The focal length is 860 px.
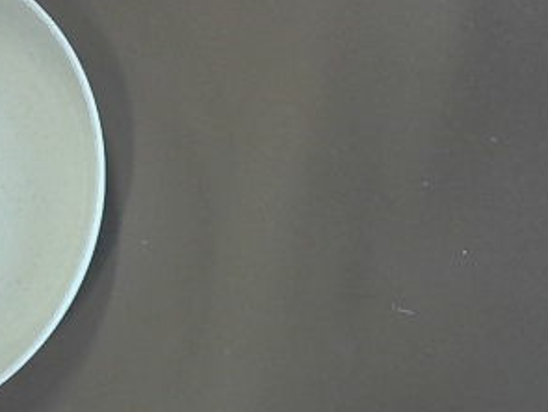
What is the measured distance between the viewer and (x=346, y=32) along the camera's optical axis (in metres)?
0.346

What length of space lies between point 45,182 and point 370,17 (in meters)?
0.153

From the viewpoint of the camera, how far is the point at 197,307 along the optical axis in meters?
0.349

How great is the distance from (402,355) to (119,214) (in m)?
0.131

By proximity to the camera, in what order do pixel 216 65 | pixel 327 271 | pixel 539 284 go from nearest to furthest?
pixel 539 284 < pixel 327 271 < pixel 216 65

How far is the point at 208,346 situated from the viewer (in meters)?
0.345

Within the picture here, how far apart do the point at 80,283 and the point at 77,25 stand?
0.373 ft

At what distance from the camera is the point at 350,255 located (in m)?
0.334

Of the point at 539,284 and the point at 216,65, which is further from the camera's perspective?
the point at 216,65

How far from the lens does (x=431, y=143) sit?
1.086 feet

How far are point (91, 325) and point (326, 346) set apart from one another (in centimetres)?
10.0

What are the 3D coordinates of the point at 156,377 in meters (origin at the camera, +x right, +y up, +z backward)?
(-0.047, -0.070, -0.350)

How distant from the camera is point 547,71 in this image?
0.322 meters

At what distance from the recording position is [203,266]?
13.79 inches

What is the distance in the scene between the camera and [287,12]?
1.162ft

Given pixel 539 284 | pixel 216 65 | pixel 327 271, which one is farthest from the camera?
pixel 216 65

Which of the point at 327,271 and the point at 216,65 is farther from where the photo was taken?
the point at 216,65

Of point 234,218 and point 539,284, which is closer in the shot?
point 539,284

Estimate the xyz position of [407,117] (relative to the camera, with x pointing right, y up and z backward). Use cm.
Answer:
(5.2, 3.4, -33.5)

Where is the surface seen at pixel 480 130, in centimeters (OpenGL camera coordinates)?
(7.9, 2.9, -32.7)

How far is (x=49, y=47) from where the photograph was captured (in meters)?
0.367

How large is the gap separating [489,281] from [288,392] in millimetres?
89

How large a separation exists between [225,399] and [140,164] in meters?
0.104
